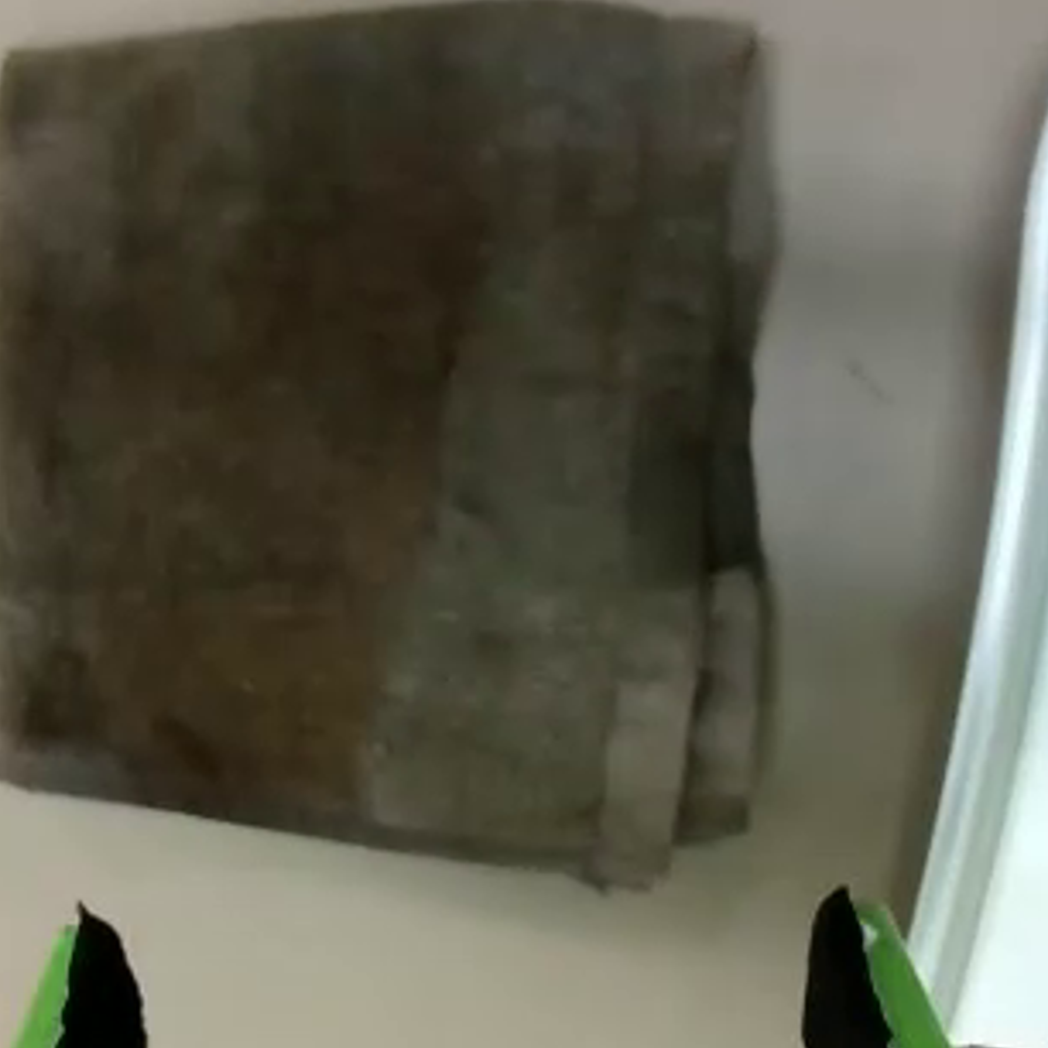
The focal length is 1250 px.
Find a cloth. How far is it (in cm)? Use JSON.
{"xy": [357, 409], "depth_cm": 23.6}
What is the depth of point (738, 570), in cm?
22.2
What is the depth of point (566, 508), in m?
0.22
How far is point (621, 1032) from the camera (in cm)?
24.9
